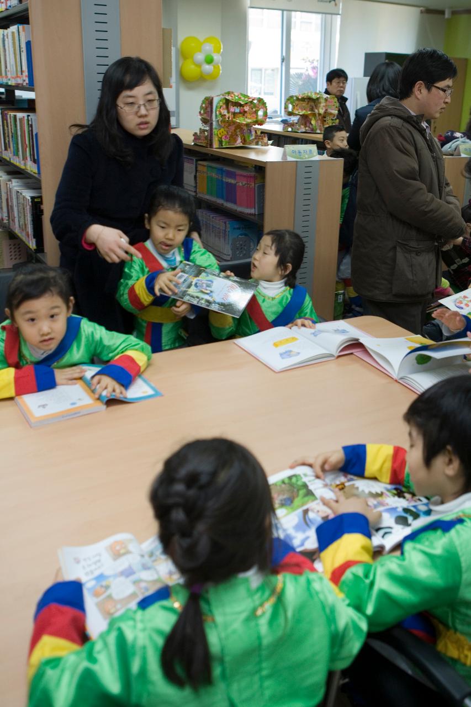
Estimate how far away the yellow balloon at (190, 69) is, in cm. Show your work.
Edge pixels: (190, 58), (190, 82)
Real span: about 31.9 cm
Span in pixels = 82 - 58 = 24 px
Focal length: about 620 px
Depth = focal length * real span / span in pixels = 620 * 31.9 / 24 = 824.1 cm
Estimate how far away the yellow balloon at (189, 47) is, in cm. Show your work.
Edge pixels: (190, 36), (190, 58)
Real span: about 28.6 cm
Span in pixels = 58 - 36 = 22 px
Depth = focal length * real span / span in pixels = 620 * 28.6 / 22 = 806.0 cm
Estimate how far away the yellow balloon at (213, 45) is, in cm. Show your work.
Edge pixels: (201, 46), (222, 46)
Real span: about 27.3 cm
Span in pixels = 222 - 201 = 21 px
Depth = focal length * real span / span in pixels = 620 * 27.3 / 21 = 806.0 cm
